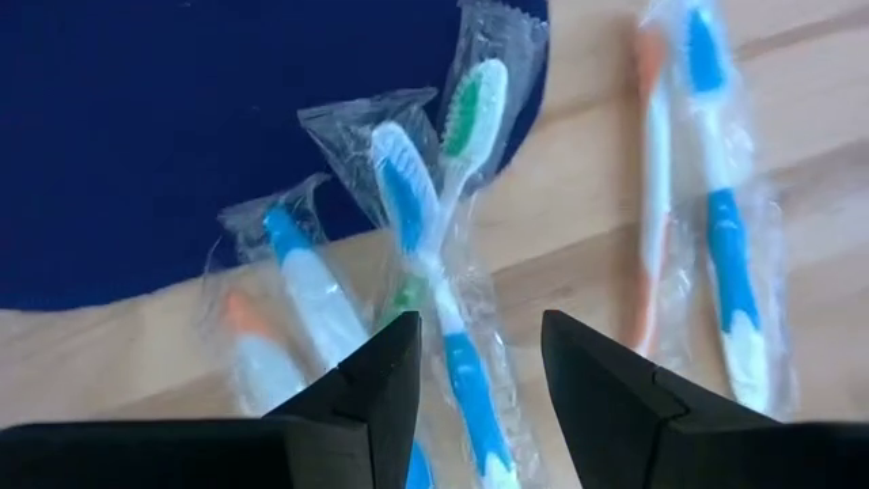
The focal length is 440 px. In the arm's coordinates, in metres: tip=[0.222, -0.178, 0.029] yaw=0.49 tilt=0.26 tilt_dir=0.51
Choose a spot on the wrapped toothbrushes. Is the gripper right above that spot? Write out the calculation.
Wrapped toothbrushes: pixel (448, 313)
Going straight down, the gripper lands at: (454, 291)
Error right in the image ≈ -0.002 m
Error up in the image ≈ -0.006 m
Image right, in the arm's axes = (cos(yaw), sin(yaw)) = (cos(0.49), sin(0.49)) = (0.882, 0.471)
Image up, in the arm's axes = (-sin(yaw), cos(yaw)) = (-0.471, 0.882)
Move = error right · image right + error up · image up = -0.002 · (0.882, 0.471) + (-0.006) · (-0.471, 0.882) = (0.001, -0.006) m
Target = tip + move = (0.222, -0.178) + (0.001, -0.006) = (0.223, -0.184) m
Length of the move = √(0.001² + (-0.006)²) = 0.006 m
Lined up (within 0.02 m)? 0.006 < 0.02, so yes
